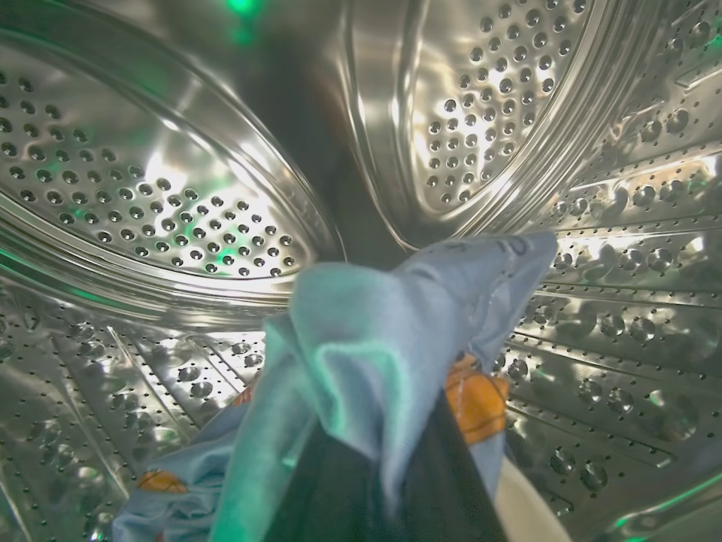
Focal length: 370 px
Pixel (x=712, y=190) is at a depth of 17.5 centimeters.
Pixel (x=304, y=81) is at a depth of 22.9 centimeters.
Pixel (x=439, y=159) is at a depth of 27.4 centimeters.
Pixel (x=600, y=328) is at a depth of 21.7 centimeters.
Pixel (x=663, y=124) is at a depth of 20.0 centimeters.
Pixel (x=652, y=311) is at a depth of 19.6 centimeters.
